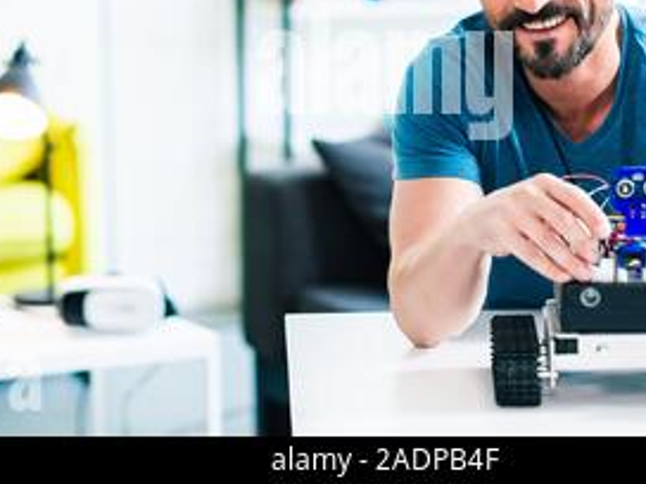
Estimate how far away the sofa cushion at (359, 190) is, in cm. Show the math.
Edge pixels: (381, 130), (382, 248)
Actual span ≈ 18.7 cm
Span in pixels = √((382 − 381)² + (248 − 130)²) = 118 px
Focal length ≈ 1550 px
Distance from the camera = focal length × actual span ÷ span in pixels = 1550 × 18.7 ÷ 118 = 245.6 cm
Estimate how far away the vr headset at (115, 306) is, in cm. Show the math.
Edge pixels: (56, 302), (173, 303)
Actual span ≈ 16.1 cm
Span in pixels = √((173 − 56)² + (303 − 302)²) = 117 px
Distance from the camera = focal length × actual span ÷ span in pixels = 1550 × 16.1 ÷ 117 = 213.3 cm
